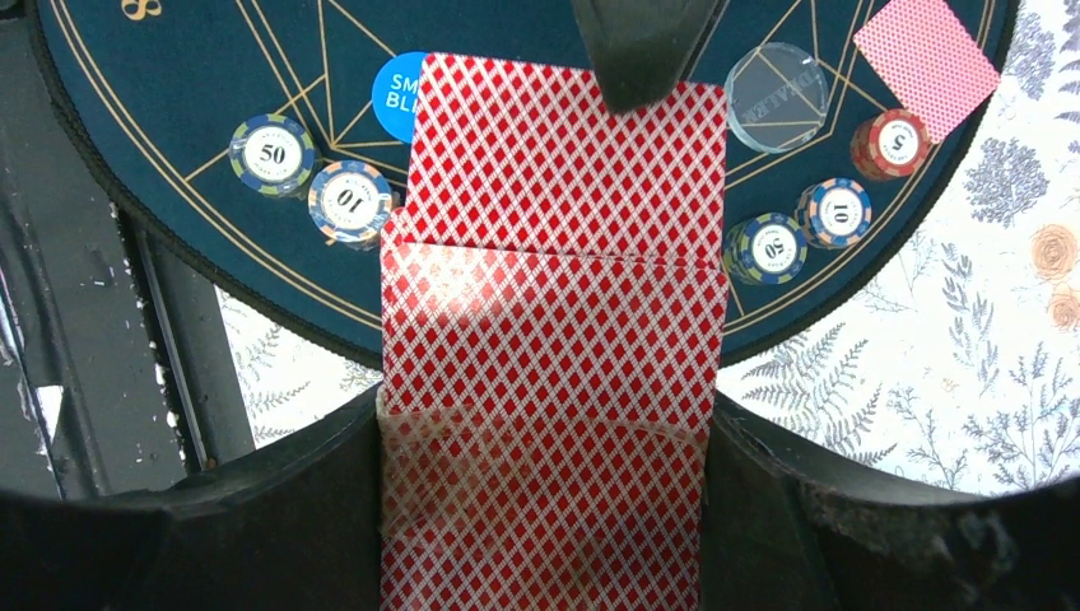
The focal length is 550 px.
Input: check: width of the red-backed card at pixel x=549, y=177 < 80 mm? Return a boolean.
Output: True
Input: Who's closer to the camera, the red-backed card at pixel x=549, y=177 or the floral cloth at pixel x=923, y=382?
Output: The red-backed card.
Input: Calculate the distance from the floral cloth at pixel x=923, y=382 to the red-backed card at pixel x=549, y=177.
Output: About 360 mm.
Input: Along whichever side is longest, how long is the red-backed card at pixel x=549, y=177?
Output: About 61 mm.
